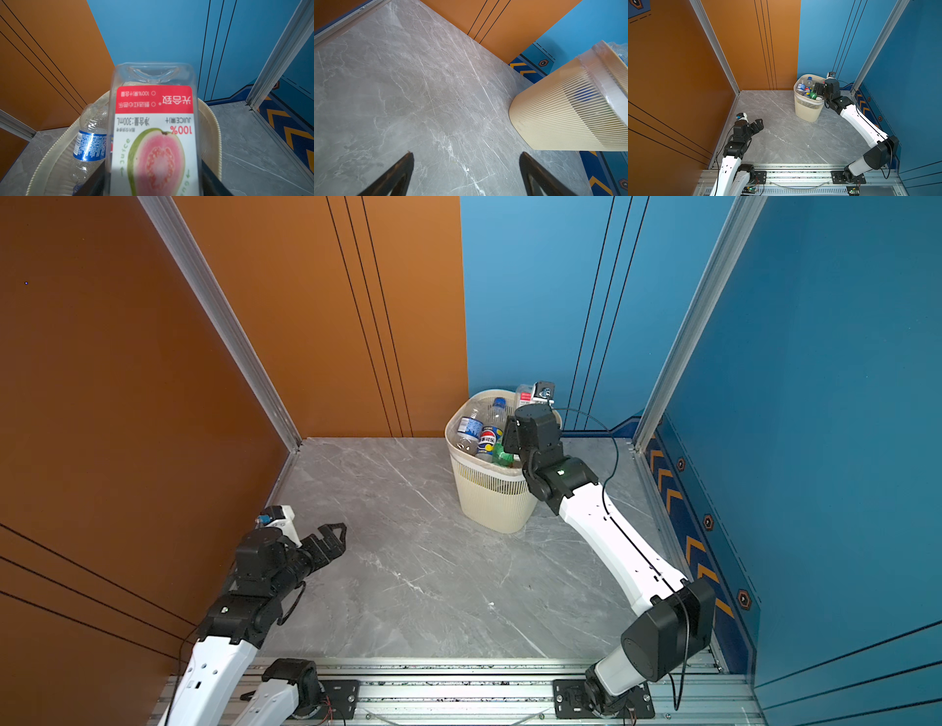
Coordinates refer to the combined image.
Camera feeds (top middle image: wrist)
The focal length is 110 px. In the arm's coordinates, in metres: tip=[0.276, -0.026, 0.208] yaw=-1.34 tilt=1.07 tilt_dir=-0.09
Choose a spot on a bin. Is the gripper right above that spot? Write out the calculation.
Bin: pixel (560, 115)
Going straight down, the gripper lands at: (421, 162)
Offset right in the picture: about 0.311 m
Offset up in the picture: about 0.099 m
Picture right, in the arm's axes = (cos(yaw), sin(yaw)) = (cos(-1.34), sin(-1.34)) = (0.229, -0.973)
Picture up, in the arm's axes = (-sin(yaw), cos(yaw)) = (0.973, 0.229)
Move = offset right * picture right + offset up * picture up = 0.311 * (0.229, -0.973) + 0.099 * (0.973, 0.229) = (0.168, -0.280) m
New position = tip + move = (0.276, -0.026) + (0.168, -0.280) = (0.444, -0.306) m
Distance to move = sqrt(0.168^2 + (-0.280)^2) = 0.327 m
Lined up (within 0.02 m)? 0.327 >= 0.02, so no
